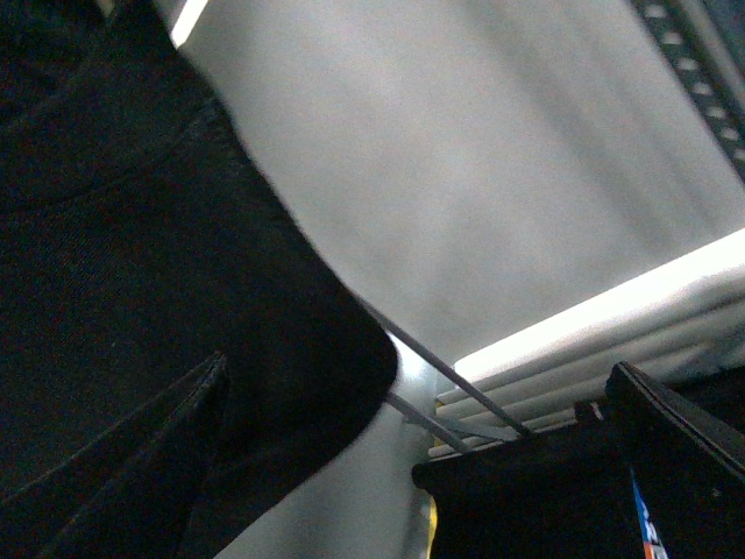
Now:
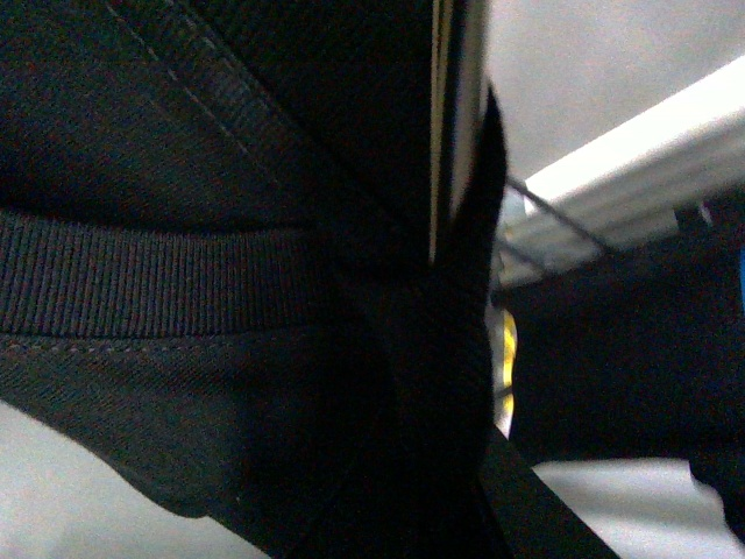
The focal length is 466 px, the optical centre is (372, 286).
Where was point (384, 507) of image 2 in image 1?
on the gripper
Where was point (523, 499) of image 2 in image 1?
on the gripper
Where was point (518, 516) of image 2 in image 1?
on the gripper
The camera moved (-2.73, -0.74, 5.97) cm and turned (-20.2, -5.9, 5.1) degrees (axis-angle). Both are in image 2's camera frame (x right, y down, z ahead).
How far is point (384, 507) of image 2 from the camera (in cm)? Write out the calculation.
Match in image 1: it moves with the camera, so can't triangulate
Depth by eye ~ 6.2 cm
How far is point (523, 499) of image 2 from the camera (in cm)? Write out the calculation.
Match in image 1: it moves with the camera, so can't triangulate
Depth by eye ~ 6.5 cm
